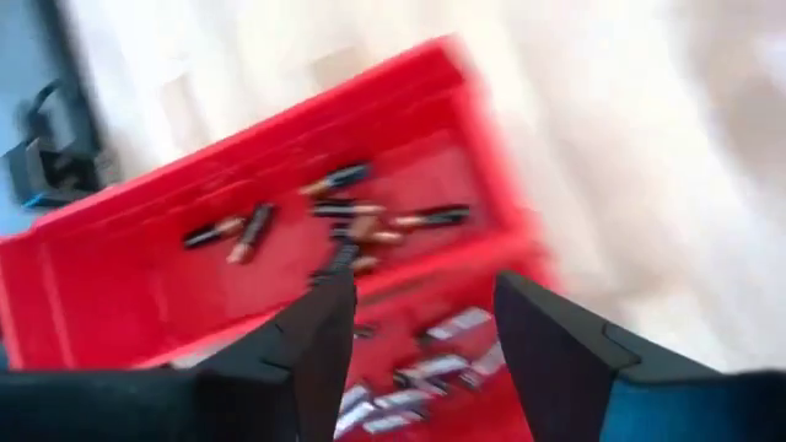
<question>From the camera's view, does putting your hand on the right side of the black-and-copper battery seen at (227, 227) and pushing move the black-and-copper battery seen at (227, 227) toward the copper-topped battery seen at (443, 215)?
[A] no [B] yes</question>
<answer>A</answer>
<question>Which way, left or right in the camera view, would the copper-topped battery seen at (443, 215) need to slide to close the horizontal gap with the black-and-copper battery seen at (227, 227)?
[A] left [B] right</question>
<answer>A</answer>
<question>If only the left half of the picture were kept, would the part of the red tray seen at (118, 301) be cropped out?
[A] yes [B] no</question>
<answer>B</answer>
